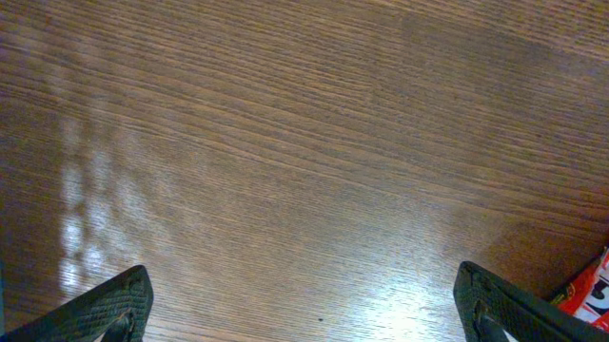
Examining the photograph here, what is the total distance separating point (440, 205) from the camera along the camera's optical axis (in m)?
0.201

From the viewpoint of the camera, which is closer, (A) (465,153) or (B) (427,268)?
(A) (465,153)

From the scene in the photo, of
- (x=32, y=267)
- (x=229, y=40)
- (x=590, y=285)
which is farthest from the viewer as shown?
(x=32, y=267)

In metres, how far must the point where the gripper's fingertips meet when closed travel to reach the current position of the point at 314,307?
0.148

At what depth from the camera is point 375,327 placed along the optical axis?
230 millimetres

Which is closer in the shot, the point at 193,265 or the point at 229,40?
the point at 229,40

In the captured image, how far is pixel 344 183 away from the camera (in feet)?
0.652

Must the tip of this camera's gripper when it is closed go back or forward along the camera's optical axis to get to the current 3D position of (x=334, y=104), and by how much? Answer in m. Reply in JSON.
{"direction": "forward", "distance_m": 0.089}

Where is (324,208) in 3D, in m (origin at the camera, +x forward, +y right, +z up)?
(0.204, 0.013, -0.024)

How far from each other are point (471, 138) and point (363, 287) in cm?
12.4

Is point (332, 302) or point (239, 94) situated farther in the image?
point (332, 302)

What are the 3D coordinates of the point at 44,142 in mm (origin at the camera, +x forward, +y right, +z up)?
(197, -169, 19)

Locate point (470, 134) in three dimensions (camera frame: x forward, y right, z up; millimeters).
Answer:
(187, 100, 23)

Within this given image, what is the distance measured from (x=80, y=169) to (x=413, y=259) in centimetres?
23.2

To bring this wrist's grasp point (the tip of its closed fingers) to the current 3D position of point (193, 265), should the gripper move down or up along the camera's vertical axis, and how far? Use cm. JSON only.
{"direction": "down", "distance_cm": 3.3}

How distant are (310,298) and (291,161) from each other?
105mm

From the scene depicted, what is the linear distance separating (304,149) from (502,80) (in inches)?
4.83

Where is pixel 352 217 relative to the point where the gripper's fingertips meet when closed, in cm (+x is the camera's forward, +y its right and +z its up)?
(11.0, 3.2, 0.4)

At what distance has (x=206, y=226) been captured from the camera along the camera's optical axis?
0.692 feet

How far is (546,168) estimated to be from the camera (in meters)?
0.191

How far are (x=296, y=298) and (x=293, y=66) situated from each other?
0.161 meters

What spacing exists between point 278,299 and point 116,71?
0.607ft

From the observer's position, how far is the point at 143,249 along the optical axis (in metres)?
0.218

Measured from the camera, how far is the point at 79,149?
198 mm

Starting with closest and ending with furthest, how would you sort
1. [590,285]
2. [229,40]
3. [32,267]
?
1. [229,40]
2. [590,285]
3. [32,267]

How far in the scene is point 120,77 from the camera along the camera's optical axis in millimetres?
184

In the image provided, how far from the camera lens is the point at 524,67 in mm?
175
